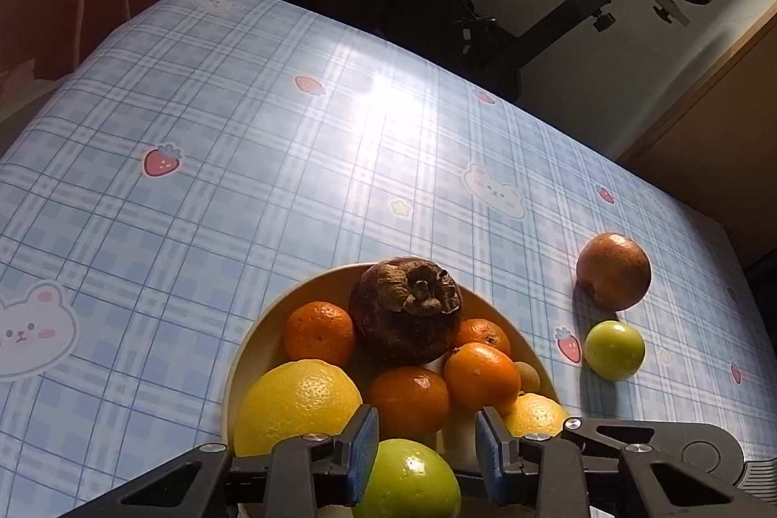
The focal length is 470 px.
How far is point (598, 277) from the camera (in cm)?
36.0
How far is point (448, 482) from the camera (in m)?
0.177
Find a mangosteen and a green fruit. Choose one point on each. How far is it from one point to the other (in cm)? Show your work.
Mangosteen: pixel (405, 303), depth ≈ 21.9 cm
Green fruit: pixel (614, 346), depth ≈ 32.2 cm
Offset across the image ≈ 15.0 cm
Depth offset = 32.2 - 21.9 = 10.3 cm
Distance = sqrt(offset across the image^2 + depth offset^2) = sqrt(15.0^2 + 10.3^2) = 18.2 cm
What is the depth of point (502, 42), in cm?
94.1
